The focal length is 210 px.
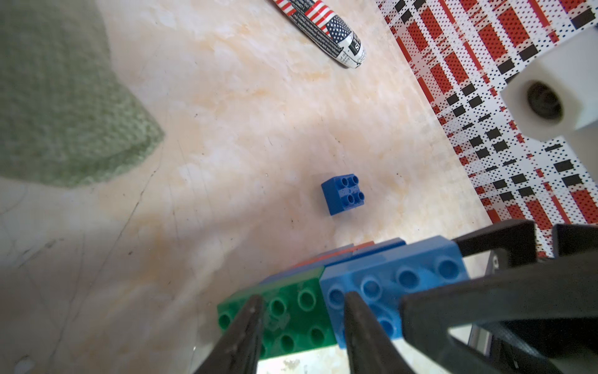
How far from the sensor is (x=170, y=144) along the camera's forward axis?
143 millimetres

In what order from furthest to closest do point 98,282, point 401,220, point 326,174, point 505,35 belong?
point 505,35, point 401,220, point 326,174, point 98,282

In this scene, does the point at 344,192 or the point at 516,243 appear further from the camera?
the point at 344,192

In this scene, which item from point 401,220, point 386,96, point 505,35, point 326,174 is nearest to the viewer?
point 326,174

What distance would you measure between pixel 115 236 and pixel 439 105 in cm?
64.0

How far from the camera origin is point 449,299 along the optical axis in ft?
0.243

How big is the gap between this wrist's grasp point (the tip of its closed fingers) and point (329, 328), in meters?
0.020

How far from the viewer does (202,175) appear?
0.489 ft

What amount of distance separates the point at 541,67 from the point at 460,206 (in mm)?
351

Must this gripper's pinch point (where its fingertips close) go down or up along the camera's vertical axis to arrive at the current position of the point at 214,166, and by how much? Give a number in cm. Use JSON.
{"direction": "up", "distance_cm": 6.3}

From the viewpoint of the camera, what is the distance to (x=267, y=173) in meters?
0.179

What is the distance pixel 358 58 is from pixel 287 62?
10.8 cm

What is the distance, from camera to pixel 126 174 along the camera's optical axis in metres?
0.125

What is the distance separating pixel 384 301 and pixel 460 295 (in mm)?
31

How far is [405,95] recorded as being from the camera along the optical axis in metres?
0.406

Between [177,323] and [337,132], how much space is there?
21.9 centimetres

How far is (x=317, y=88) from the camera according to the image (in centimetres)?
25.5

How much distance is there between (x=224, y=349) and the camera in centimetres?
6.3

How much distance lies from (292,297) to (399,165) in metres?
0.264

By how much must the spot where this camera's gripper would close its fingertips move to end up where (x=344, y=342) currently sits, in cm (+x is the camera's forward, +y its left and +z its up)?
(0.2, -1.9, -1.8)

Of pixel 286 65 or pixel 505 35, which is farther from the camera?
pixel 505 35

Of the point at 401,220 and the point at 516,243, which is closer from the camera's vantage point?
the point at 516,243

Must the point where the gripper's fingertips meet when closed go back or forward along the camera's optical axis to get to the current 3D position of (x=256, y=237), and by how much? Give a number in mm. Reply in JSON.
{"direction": "forward", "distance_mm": 62}

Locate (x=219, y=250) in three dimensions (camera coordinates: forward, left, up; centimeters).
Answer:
(14.1, 5.5, -4.1)

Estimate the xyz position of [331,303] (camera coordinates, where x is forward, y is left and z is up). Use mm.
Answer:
(97, -13, -51)

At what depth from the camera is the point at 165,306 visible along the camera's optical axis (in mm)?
117

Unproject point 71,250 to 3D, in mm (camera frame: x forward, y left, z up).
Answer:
(103, 114, -30)
